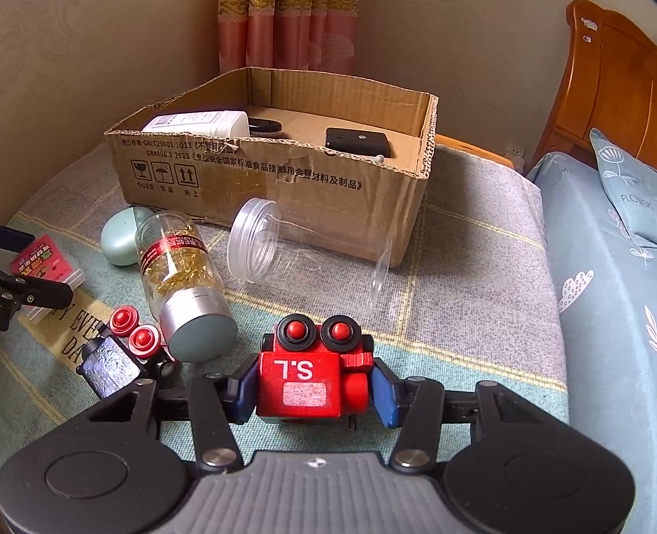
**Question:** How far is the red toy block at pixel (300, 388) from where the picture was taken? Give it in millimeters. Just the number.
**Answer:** 115

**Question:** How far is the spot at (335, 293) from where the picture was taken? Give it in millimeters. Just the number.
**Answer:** 212

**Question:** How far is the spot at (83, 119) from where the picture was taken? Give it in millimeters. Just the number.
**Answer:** 331

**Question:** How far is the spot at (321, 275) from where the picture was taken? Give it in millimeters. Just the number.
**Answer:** 222

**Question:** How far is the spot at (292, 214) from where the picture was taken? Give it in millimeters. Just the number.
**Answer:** 215

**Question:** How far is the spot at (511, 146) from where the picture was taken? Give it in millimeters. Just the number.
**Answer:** 1079

